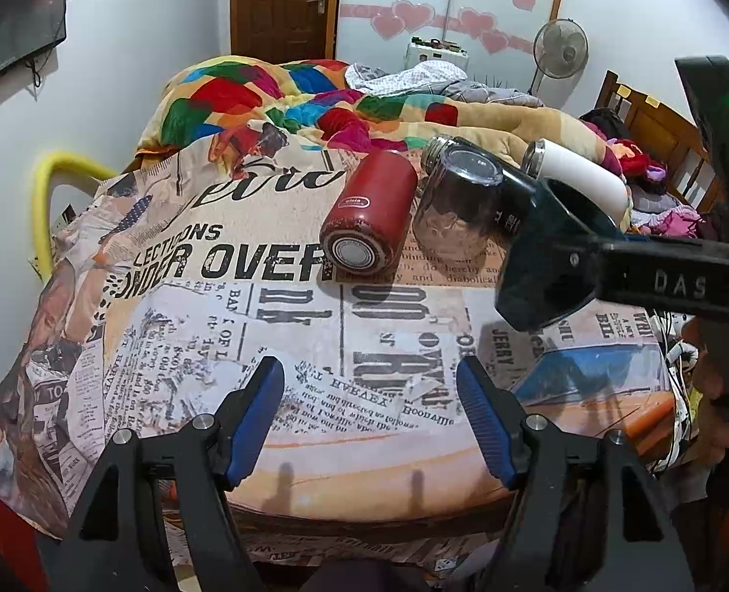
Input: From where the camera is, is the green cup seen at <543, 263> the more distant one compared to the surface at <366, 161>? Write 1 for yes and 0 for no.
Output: 0
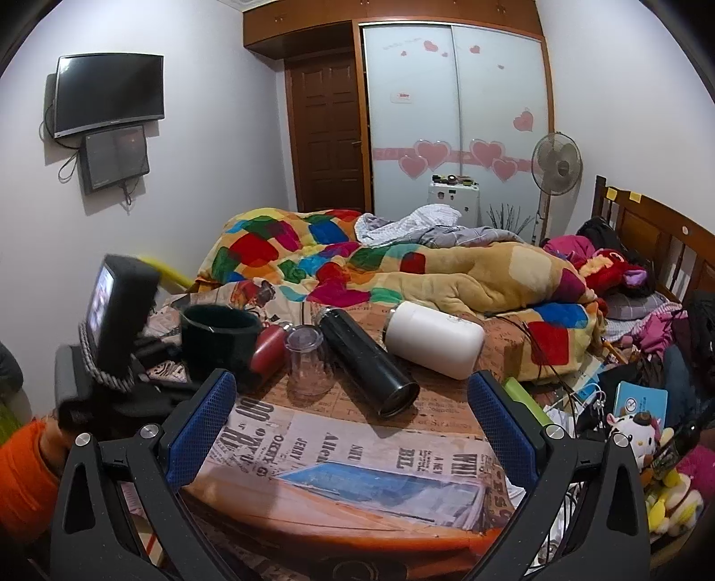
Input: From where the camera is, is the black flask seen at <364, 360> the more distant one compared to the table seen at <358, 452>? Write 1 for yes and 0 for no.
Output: 1
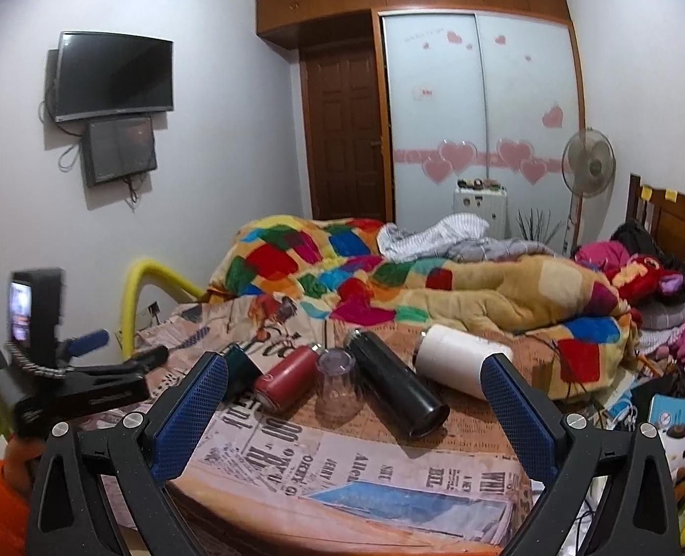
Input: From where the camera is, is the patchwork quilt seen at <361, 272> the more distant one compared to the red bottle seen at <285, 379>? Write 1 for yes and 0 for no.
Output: 1
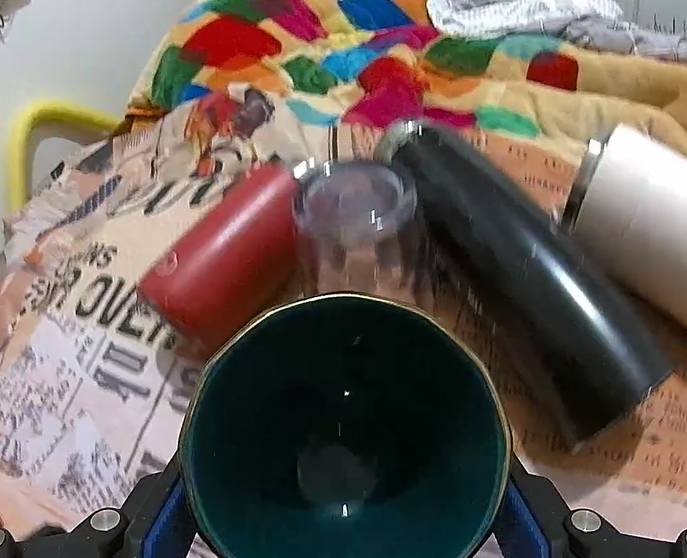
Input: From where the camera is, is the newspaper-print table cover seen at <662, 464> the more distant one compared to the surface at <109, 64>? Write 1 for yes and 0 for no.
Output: 0
